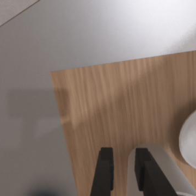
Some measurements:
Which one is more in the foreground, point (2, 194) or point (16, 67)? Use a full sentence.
Comparing point (2, 194) and point (16, 67), the smaller distance from the camera belongs to point (16, 67).
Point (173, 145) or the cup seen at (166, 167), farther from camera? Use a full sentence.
For point (173, 145) versus the cup seen at (166, 167), the deeper object is point (173, 145).
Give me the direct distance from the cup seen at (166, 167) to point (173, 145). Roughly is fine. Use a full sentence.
A string stretched from the cup seen at (166, 167) to point (173, 145) would measure 0.07m.
